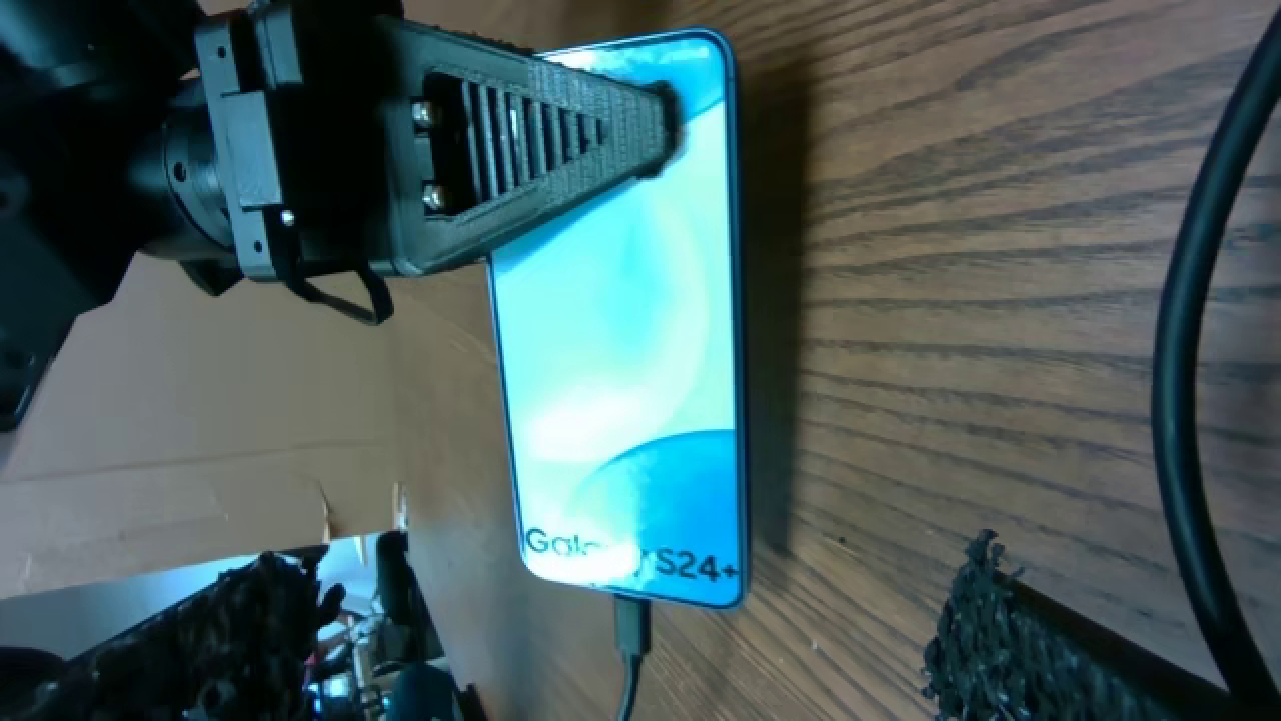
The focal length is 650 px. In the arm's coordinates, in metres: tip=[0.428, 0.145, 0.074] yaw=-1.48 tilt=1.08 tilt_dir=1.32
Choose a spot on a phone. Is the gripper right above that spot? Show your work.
Phone: pixel (615, 281)
Going straight down, the gripper lands at: (986, 499)
Error right in the picture ≈ -0.082 m
Error up in the picture ≈ 0.045 m
Picture right, in the arm's axes = (cos(yaw), sin(yaw)) = (cos(-1.48), sin(-1.48)) = (0.091, -0.996)
Picture up, in the arm's axes = (-sin(yaw), cos(yaw)) = (0.996, 0.091)
Move = error right × picture right + error up × picture up = -0.082 × (0.091, -0.996) + 0.045 × (0.996, 0.091) = (0.037, 0.086) m
New position = tip + move = (0.428, 0.145) + (0.037, 0.086) = (0.465, 0.231) m
Distance to move = √(0.037² + 0.086²) = 0.094 m
Lined up (within 0.02 m)? 0.094 ≥ 0.02, so no
